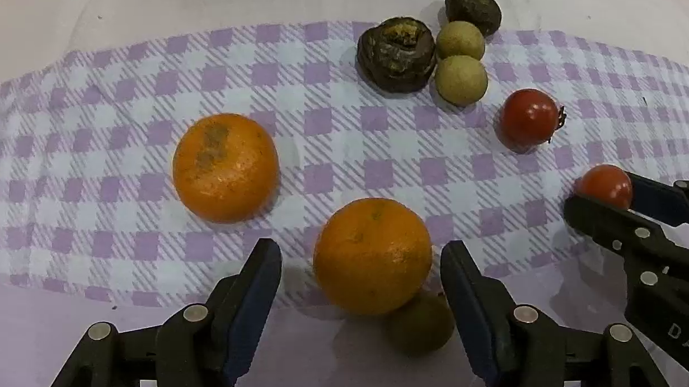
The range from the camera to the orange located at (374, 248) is 0.107 m.
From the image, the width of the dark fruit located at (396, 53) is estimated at 0.036 m.
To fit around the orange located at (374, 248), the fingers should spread 0.038 m.
